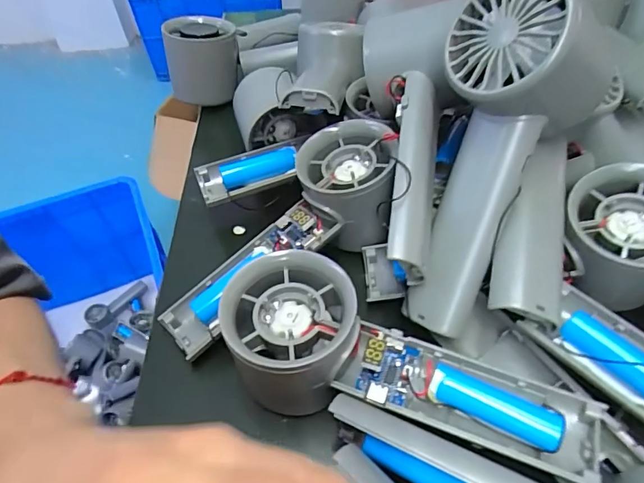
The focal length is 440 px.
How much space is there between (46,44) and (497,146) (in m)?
2.424

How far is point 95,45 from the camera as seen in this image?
2022mm

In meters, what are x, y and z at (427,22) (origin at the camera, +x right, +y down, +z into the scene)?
(0.055, -0.113, 0.230)

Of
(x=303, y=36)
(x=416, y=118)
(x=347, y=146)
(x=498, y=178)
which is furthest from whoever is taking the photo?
(x=303, y=36)

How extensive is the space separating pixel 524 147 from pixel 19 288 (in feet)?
1.008

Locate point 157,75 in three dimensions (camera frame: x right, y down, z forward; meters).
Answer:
(-0.690, -0.697, 1.869)

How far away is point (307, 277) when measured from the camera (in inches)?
8.09

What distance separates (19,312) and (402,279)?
241 millimetres

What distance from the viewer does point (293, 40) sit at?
0.374 m

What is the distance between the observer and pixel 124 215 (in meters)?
1.018

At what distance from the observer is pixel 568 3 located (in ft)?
0.545

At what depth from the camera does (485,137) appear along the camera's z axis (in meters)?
0.206

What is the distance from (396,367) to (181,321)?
0.387 ft

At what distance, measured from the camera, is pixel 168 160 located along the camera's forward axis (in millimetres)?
1045

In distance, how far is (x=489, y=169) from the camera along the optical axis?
0.668ft

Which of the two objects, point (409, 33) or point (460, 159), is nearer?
point (460, 159)

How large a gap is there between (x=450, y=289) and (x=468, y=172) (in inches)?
2.20

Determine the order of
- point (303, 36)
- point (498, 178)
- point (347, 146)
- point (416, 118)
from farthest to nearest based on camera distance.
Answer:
point (303, 36) → point (347, 146) → point (416, 118) → point (498, 178)

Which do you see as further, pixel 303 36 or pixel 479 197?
pixel 303 36

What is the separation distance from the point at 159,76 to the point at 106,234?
1.062 m

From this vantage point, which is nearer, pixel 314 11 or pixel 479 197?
pixel 479 197

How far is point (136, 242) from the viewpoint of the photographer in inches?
42.39

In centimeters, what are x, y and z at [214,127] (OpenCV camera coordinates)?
(-9.1, -9.7, 37.7)
